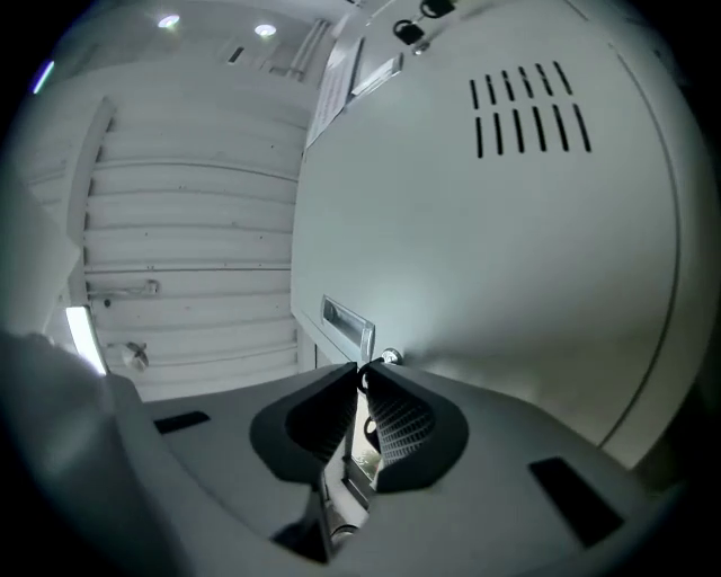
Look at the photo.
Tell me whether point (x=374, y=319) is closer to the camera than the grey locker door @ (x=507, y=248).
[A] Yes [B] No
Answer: B
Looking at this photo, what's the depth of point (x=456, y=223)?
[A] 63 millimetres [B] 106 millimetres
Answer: B
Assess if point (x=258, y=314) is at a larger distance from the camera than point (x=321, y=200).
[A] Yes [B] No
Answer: A
